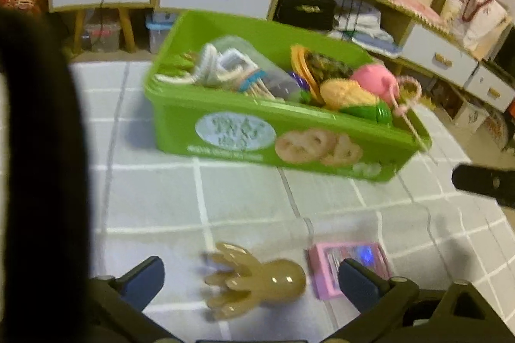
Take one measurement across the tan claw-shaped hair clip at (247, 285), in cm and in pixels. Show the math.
Actual span ≈ 5.9 cm
Opposite edges: (206, 277), (299, 296)
Apparent span = √((299 - 206)² + (296 - 277)²) = 95 px
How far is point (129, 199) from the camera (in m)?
0.196
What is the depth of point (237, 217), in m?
0.208
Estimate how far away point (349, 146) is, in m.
0.230
